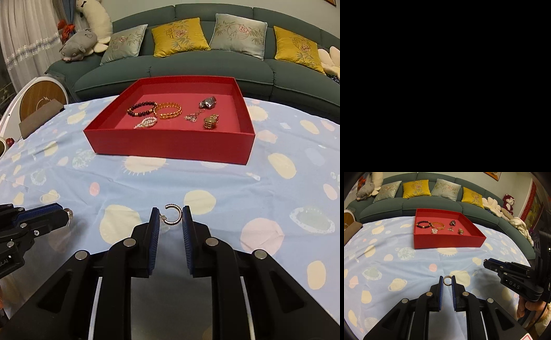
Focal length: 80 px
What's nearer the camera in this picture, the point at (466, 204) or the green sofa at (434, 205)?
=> green sofa at (434, 205)
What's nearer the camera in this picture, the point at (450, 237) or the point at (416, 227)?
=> point at (450, 237)
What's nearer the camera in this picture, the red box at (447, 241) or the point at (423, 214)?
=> red box at (447, 241)
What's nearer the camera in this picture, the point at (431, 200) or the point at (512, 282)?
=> point at (512, 282)
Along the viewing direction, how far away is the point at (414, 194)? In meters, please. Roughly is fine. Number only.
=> 0.77
